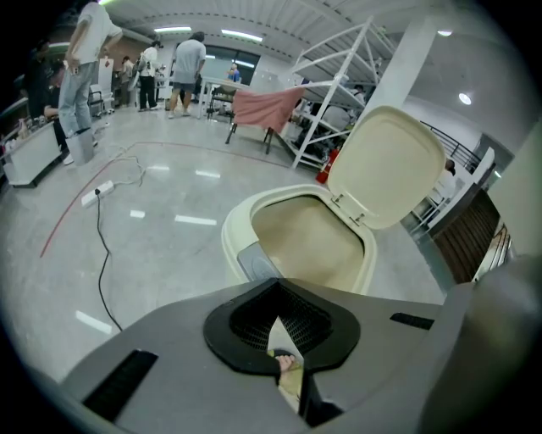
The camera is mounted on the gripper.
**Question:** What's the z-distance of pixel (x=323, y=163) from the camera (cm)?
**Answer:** Roughly 147 centimetres from the viewpoint.

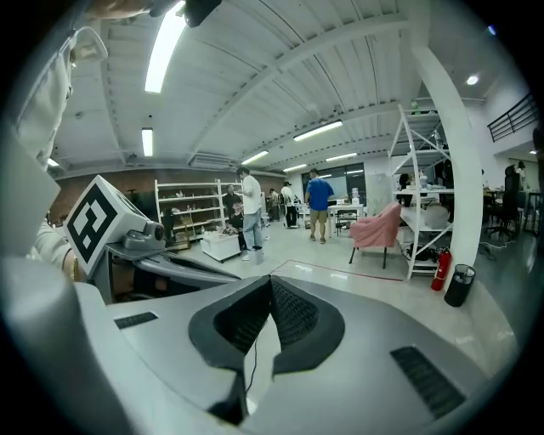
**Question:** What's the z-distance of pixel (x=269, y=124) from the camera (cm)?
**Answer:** Roughly 271 centimetres from the viewpoint.

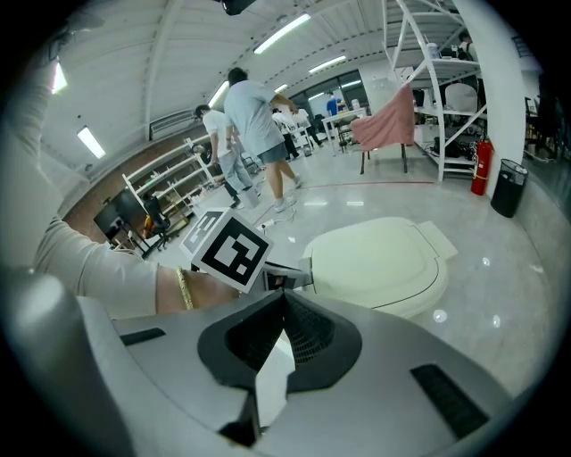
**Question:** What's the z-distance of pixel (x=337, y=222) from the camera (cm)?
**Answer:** Roughly 93 centimetres from the viewpoint.

